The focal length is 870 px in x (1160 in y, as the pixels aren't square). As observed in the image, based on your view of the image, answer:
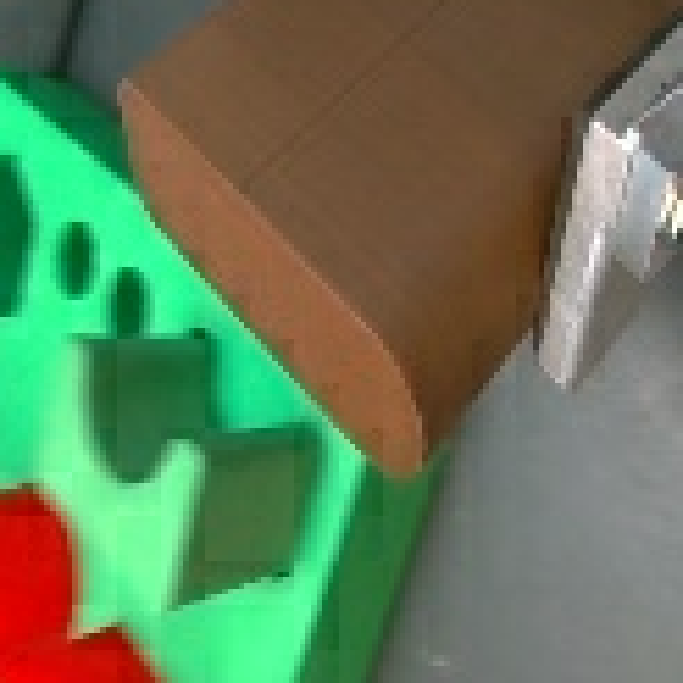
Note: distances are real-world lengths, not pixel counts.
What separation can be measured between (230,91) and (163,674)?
19.9 centimetres

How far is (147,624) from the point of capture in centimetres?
30.2

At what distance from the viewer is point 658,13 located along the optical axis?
0.149 meters

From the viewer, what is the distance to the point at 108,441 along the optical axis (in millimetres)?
245

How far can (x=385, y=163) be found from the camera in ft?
0.430

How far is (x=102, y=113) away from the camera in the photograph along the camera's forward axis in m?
0.383

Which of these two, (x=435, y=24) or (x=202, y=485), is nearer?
(x=435, y=24)

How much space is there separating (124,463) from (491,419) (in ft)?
0.376

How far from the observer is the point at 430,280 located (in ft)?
0.399

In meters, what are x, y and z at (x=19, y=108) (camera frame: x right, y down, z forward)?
(-0.126, -0.069, 0.345)

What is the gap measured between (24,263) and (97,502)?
0.177m

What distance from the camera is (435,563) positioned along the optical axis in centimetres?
29.2

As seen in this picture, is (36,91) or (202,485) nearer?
(202,485)

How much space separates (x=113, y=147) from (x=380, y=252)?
0.244 metres

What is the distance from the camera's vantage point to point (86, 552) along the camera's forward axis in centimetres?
32.0

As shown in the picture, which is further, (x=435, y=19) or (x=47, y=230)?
(x=47, y=230)

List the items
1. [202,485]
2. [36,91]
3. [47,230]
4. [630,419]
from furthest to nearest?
1. [36,91]
2. [47,230]
3. [630,419]
4. [202,485]

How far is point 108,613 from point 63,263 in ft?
0.326

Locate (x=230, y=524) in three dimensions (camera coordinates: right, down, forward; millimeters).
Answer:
(-29, 37, 233)

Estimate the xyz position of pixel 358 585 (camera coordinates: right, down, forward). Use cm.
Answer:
(0.5, 5.8, 27.4)

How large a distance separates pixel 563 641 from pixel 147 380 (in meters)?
0.140

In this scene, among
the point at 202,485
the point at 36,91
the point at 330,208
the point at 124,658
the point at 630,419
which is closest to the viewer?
the point at 330,208

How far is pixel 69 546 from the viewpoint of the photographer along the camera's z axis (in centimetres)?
32.1
